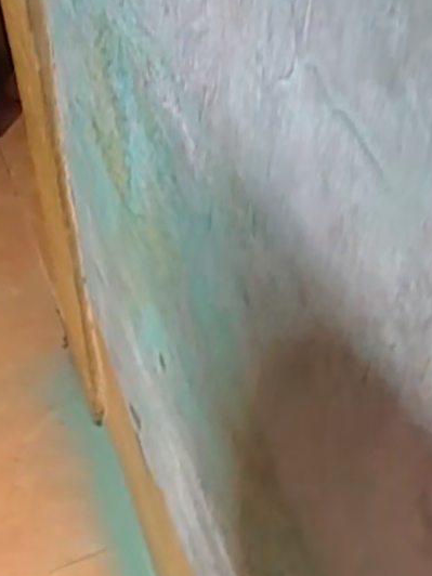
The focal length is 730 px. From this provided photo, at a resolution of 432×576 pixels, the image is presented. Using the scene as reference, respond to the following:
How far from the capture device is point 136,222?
0.583 m

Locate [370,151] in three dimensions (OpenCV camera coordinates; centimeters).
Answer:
(4.8, -4.2, 22.7)

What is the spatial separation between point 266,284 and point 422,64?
173mm

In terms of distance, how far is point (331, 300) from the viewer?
290 millimetres

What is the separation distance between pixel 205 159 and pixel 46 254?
132.0cm

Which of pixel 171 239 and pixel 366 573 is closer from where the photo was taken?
pixel 366 573

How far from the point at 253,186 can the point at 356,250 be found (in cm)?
8.4

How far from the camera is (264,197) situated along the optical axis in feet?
1.046

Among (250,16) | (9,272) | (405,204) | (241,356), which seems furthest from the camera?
(9,272)

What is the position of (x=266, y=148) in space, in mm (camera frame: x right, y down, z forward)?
(21, -59, 307)

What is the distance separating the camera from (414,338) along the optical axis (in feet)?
0.785

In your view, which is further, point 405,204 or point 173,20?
point 173,20

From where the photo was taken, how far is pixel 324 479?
0.352m

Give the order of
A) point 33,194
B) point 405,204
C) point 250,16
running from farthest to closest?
point 33,194, point 250,16, point 405,204

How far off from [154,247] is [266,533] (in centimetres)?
21.9

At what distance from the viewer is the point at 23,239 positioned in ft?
5.610

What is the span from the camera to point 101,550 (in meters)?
1.291

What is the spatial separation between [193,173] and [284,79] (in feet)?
0.469

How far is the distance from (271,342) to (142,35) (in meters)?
0.200

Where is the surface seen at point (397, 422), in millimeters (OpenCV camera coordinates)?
(65, 48, 267)

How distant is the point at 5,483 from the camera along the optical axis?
1376 millimetres

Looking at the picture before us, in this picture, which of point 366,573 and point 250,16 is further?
point 366,573

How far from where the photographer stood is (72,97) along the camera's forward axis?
0.711m
